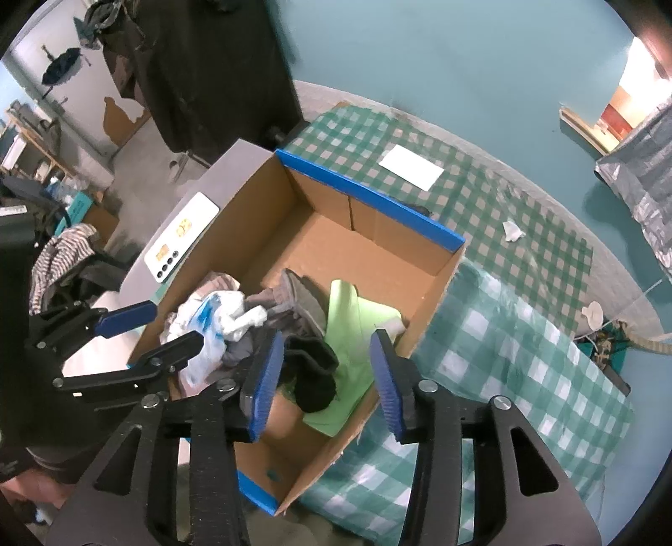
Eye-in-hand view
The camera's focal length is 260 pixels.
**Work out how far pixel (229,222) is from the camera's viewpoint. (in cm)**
About 27.4 centimetres from the camera.

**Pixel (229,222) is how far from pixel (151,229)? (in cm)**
About 148.0 centimetres, straight-line.

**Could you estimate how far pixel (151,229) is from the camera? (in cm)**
The camera is 135.7 centimetres from pixel (151,229).

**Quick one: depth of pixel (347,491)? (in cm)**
24.0 centimetres, roughly.

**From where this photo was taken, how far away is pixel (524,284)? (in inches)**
That's 23.5 inches.

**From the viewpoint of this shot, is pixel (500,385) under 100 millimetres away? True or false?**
false

